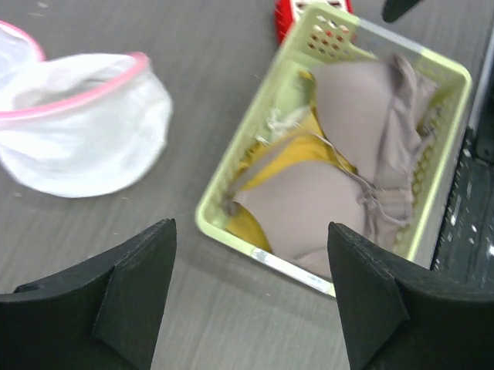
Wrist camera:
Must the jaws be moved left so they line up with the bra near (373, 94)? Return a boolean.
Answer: False
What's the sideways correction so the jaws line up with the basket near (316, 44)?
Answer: Right: 8.1 cm
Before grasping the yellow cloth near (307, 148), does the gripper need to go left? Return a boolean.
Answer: False
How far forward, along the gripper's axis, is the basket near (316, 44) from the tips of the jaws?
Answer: Roughly 33.6 cm
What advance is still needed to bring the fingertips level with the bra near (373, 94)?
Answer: Roughly 24.8 cm
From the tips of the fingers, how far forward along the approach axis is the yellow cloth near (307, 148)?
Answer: Roughly 20.2 cm
